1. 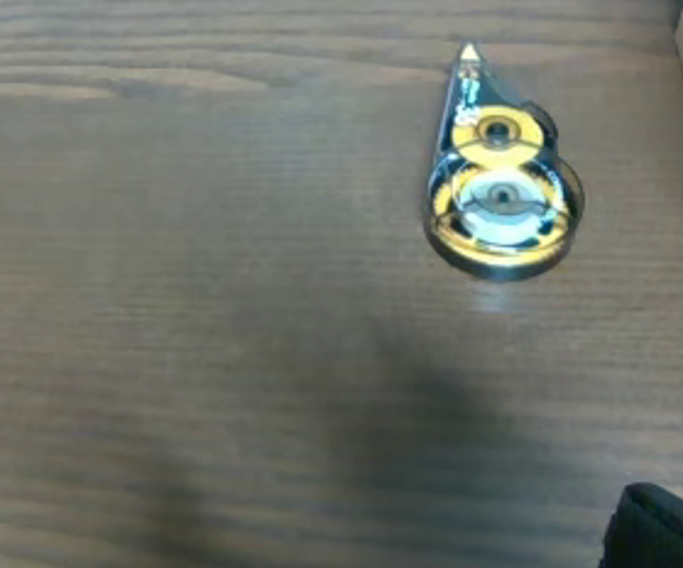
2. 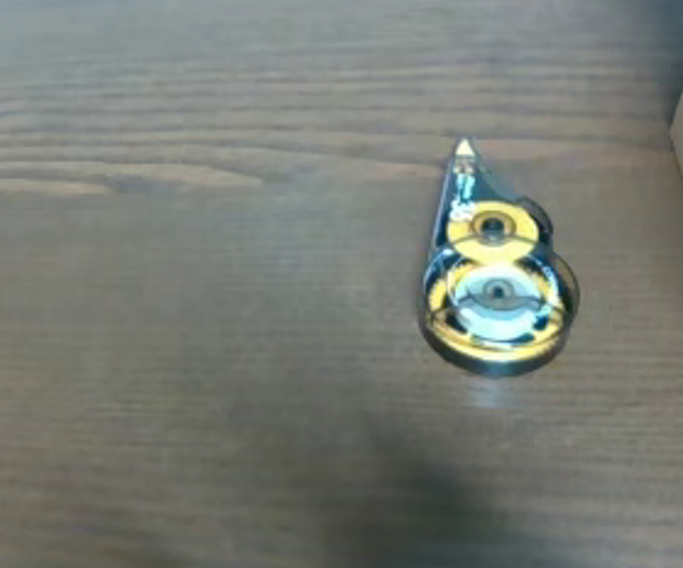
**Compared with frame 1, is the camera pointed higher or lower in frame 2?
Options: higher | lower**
higher

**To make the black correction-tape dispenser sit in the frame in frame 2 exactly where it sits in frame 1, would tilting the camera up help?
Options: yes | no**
no

